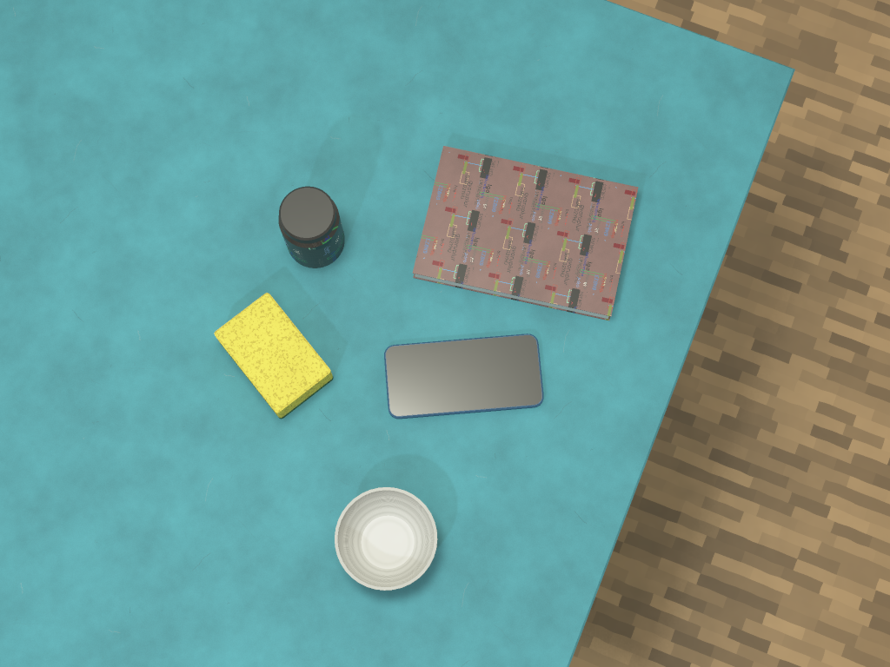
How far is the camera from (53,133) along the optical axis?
1634 mm

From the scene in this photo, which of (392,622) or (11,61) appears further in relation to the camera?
(11,61)

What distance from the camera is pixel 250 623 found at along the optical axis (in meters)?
1.51

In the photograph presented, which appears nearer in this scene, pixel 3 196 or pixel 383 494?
pixel 383 494

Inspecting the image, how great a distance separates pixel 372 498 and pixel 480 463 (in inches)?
4.63

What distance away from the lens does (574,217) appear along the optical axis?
158.6 centimetres

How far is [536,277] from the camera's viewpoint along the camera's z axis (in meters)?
1.57

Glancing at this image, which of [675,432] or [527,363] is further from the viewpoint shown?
[675,432]

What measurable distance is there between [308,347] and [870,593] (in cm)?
116.8

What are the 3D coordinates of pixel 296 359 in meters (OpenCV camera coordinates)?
(-0.150, 0.027, 1.535)

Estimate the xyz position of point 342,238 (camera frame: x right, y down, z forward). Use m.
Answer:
(-0.106, -0.099, 1.575)

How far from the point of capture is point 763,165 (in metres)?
2.47

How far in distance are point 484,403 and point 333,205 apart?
0.832 ft

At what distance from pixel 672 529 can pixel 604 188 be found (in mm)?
892

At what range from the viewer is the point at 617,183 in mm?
1594

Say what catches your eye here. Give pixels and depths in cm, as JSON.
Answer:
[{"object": "jar", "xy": [311, 227], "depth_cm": 150.2}, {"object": "book", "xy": [526, 233], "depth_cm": 158.3}]

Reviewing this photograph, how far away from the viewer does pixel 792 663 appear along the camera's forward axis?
90.18 inches

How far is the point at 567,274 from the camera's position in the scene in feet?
5.16
